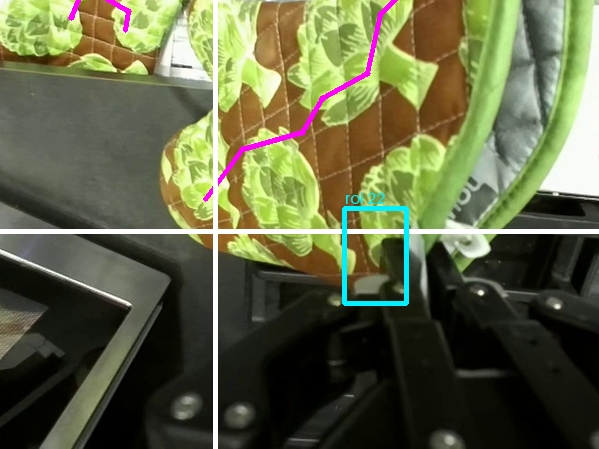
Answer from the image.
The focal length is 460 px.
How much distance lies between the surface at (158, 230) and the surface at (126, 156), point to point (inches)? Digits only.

3.0

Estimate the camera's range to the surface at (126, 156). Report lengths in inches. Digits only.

16.6

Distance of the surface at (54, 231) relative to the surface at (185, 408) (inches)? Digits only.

15.4

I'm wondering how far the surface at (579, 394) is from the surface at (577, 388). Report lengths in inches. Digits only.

0.1

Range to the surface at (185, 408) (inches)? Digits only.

3.3

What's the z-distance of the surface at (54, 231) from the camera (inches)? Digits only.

16.7

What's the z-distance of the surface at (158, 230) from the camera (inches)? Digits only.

17.8

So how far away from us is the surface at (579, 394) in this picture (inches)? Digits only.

3.0

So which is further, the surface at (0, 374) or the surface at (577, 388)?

surface at (0, 374)

